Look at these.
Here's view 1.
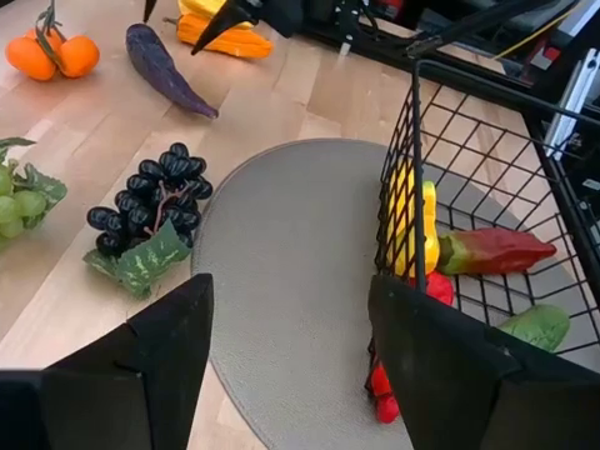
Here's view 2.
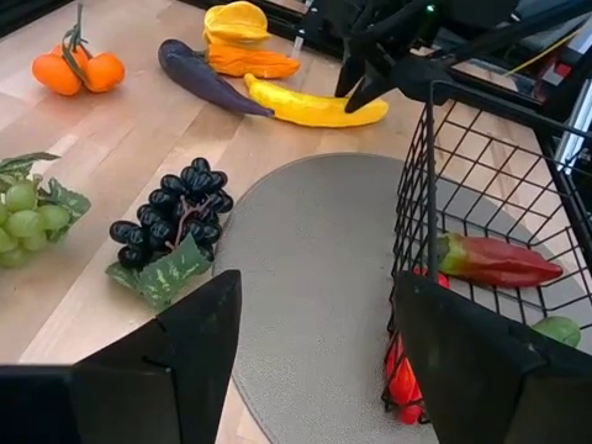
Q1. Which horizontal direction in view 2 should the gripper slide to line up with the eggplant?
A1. left

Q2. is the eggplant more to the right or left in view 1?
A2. left

